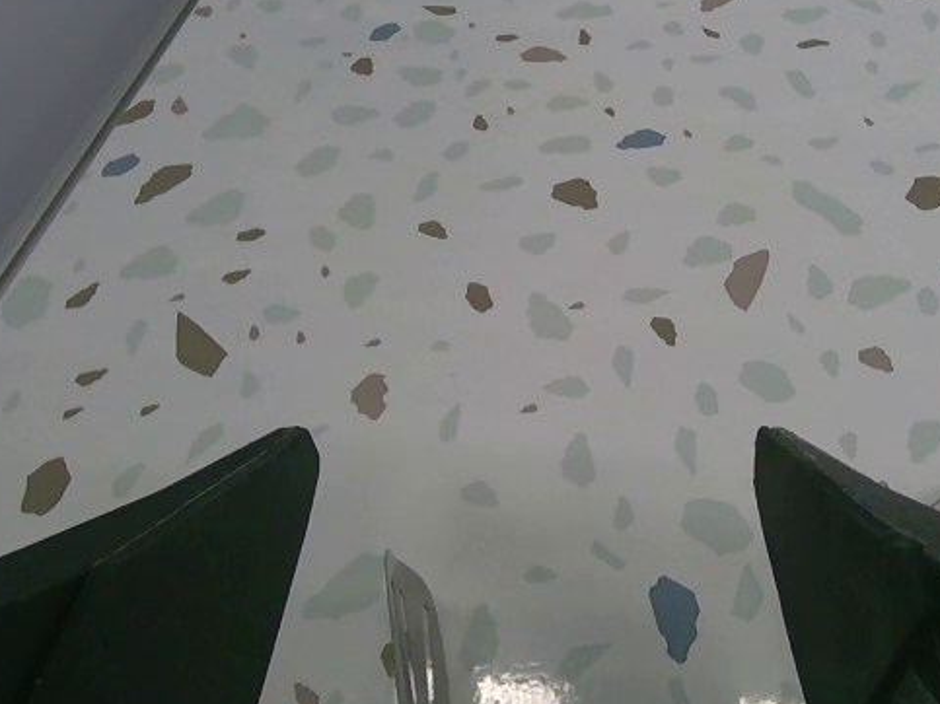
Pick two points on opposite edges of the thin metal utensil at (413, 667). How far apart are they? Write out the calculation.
Real size ≈ 1.5 cm
Opposite edges: (389, 671), (445, 663)
Size in pixels = √((445 − 389)² + (671 − 663)²) = 57 px
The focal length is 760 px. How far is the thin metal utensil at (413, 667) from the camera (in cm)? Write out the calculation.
Depth = focal length × real size / size in pixels = 760 × 1.5 / 57 = 20.0 cm
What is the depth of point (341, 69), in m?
0.35
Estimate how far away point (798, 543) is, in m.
0.12
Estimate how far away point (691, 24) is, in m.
0.35
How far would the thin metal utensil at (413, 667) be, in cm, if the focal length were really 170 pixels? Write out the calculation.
Depth = focal length × real size / size in pixels = 170 × 1.5 / 57 = 4.5 cm
